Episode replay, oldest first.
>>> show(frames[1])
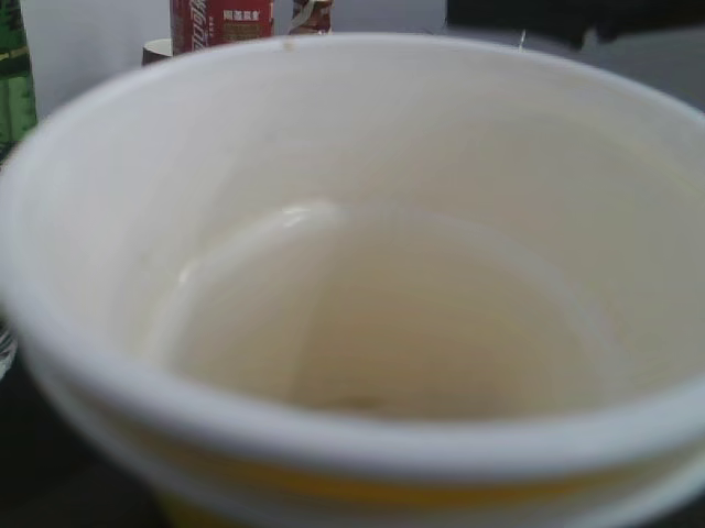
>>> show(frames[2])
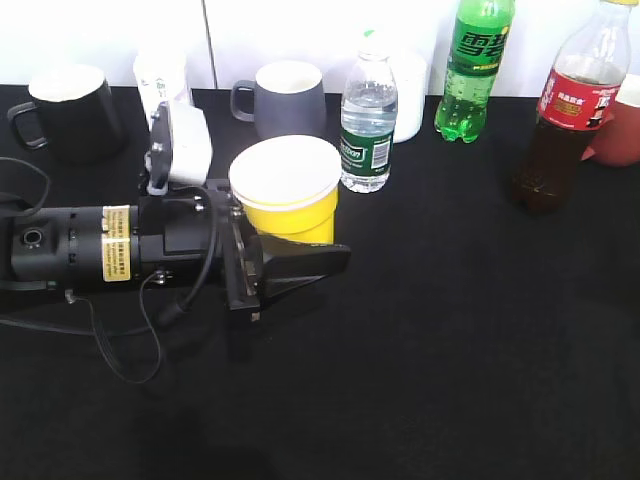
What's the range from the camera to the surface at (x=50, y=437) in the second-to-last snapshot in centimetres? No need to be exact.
Approx. 21 cm.
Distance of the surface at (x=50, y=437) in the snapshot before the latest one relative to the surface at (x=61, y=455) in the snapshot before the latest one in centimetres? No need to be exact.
Approx. 1 cm.
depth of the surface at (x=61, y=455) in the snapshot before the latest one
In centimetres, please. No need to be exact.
Approx. 21 cm.
